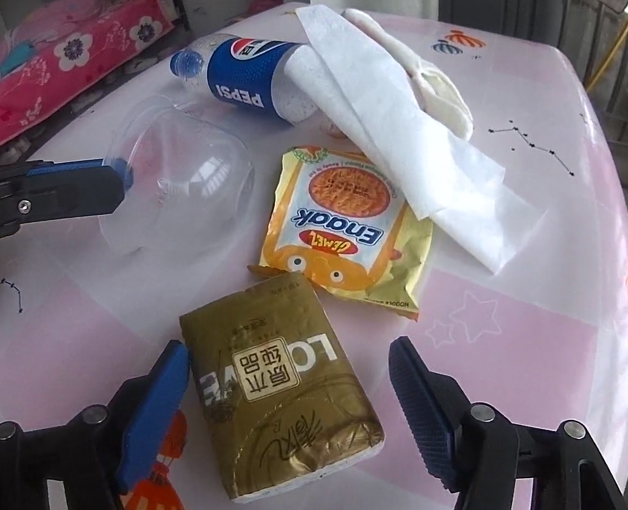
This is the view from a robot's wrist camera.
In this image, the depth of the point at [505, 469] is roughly 5.3 cm.
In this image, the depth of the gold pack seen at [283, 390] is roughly 10.3 cm.
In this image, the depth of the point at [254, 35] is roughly 43.9 cm.
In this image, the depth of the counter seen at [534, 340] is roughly 13.2 cm.
